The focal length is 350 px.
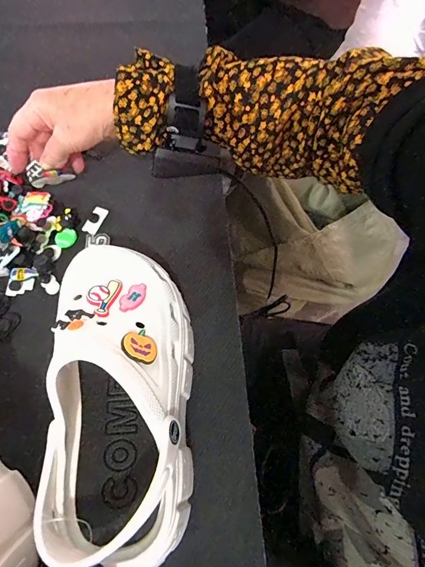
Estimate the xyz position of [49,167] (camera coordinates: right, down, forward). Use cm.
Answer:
(-17.1, -12.0, 36.8)

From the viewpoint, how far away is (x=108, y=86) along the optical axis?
31.7cm

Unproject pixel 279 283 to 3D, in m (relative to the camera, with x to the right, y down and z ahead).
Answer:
(0.203, 0.003, 1.059)

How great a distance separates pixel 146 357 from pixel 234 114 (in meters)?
0.230

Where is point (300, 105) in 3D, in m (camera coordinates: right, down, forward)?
(0.077, -0.156, 0.314)

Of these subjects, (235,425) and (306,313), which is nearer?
(235,425)

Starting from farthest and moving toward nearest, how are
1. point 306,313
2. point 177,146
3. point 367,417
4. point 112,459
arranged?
point 306,313, point 177,146, point 367,417, point 112,459

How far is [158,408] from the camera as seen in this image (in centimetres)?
23.5

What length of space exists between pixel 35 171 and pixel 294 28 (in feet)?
2.944

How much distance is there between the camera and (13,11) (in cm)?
56.9

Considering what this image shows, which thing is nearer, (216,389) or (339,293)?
(216,389)

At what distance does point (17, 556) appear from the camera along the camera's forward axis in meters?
0.219

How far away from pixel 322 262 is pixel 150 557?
2.922 feet

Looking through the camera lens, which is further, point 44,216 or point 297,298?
point 297,298

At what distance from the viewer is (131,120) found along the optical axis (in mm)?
323

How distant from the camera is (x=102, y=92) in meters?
0.317

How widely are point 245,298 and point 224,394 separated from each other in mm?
769

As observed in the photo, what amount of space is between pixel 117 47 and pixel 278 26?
1.983ft

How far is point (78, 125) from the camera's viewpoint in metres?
0.328

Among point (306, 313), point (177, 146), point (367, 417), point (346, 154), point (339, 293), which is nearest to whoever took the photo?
point (367, 417)

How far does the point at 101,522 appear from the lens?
22.7 centimetres

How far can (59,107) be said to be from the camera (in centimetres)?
32.1

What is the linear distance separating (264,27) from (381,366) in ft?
3.414
